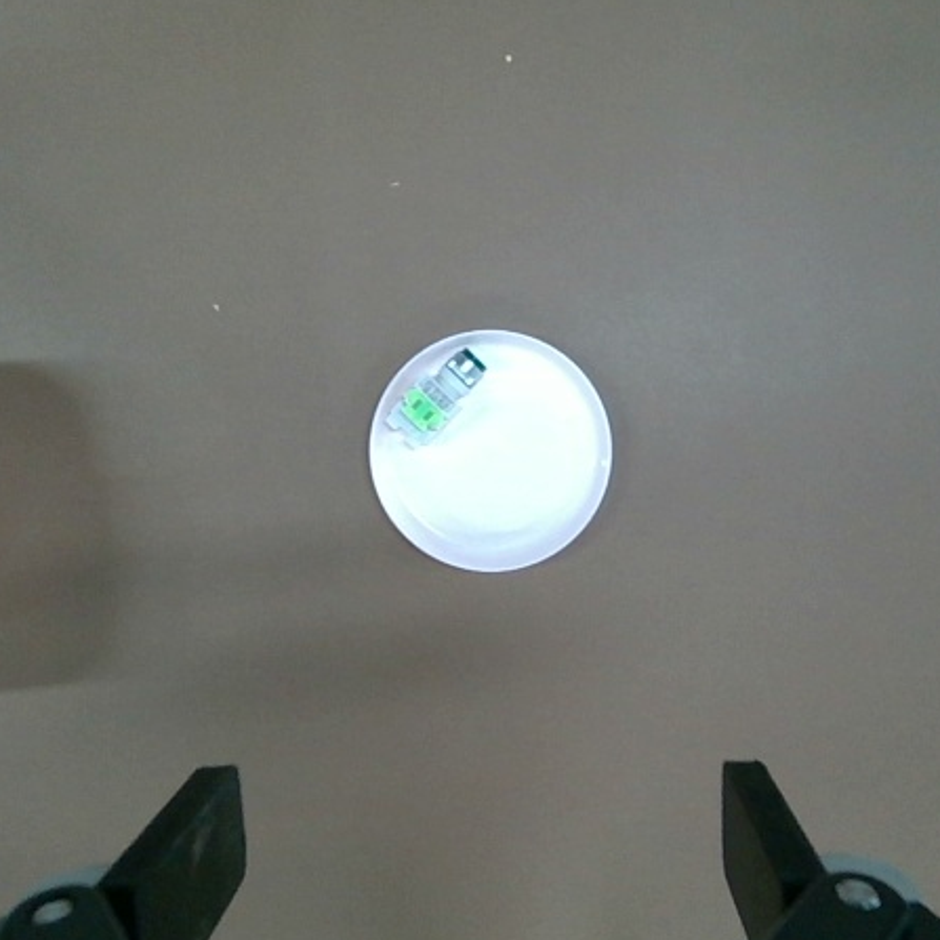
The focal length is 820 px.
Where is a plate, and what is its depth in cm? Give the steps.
Pixel: (505, 488)
Edge pixels: (371, 451), (610, 451)
Span in pixels = 610 - 371 = 239 px
Actual span ≈ 18.4 cm
Depth = focal length × actual span / span in pixels = 820 × 18.4 / 239 = 63.1 cm
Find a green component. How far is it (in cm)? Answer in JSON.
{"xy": [421, 411], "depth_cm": 60.6}
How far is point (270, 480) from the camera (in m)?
0.638
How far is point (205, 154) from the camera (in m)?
0.619
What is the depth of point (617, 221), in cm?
62.7
